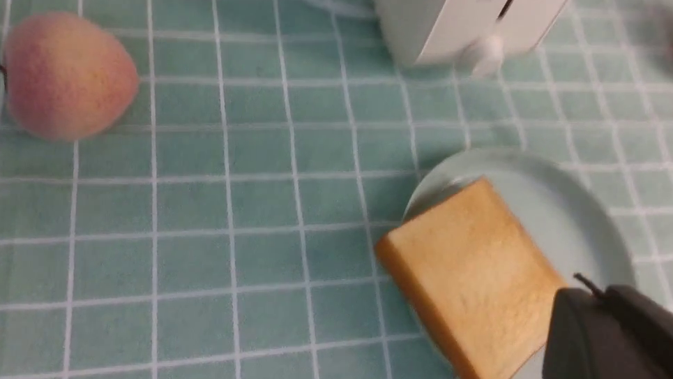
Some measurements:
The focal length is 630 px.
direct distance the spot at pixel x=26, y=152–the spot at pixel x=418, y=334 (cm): 27.5
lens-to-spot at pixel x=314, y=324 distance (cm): 40.6
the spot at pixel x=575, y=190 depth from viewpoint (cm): 47.5
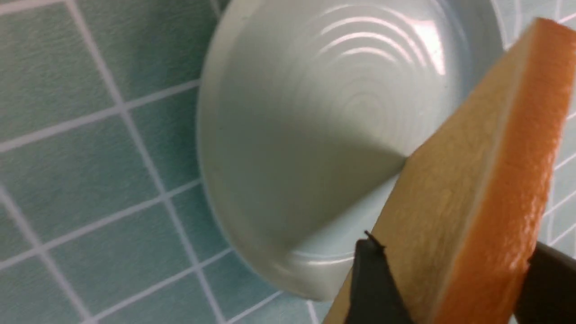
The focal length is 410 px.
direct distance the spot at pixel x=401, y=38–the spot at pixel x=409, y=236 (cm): 11.7
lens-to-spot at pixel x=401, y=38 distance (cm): 20.7
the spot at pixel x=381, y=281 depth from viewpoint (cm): 9.3
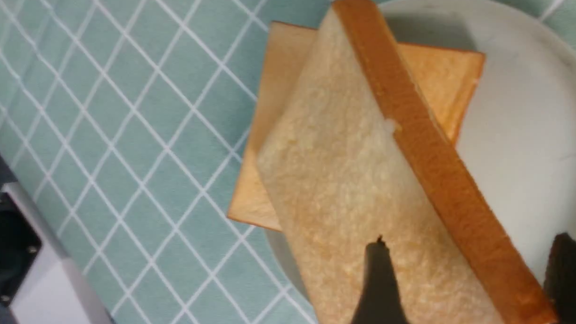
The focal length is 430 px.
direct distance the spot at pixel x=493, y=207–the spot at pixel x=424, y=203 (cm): 13.5
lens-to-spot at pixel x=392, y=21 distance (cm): 23.5
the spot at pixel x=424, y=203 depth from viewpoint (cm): 11.1
